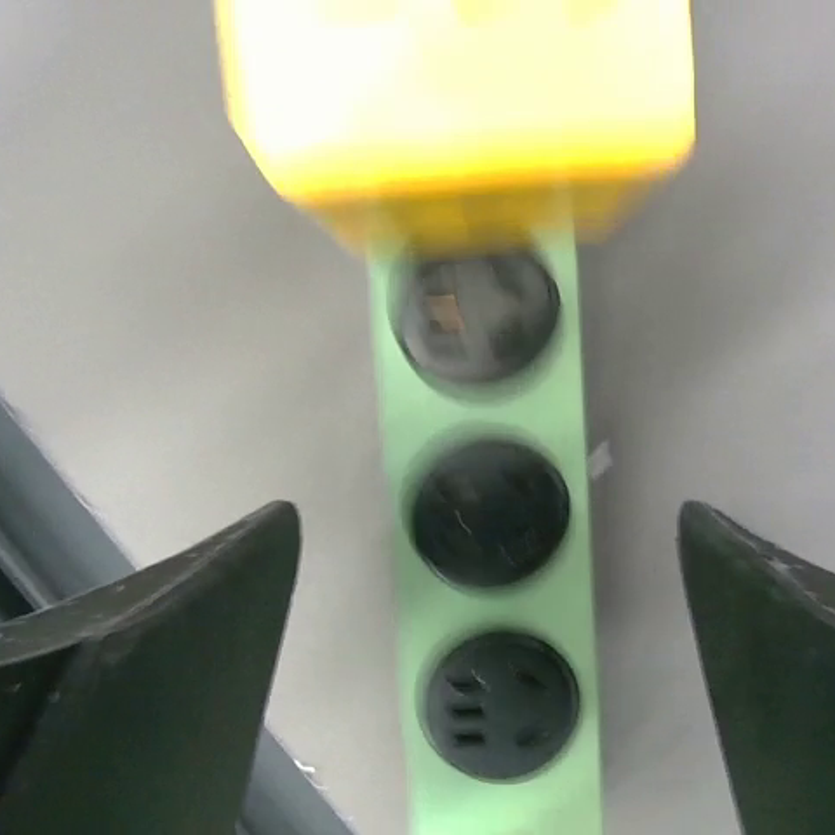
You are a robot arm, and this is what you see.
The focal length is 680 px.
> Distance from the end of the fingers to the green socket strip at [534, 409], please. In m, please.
0.026
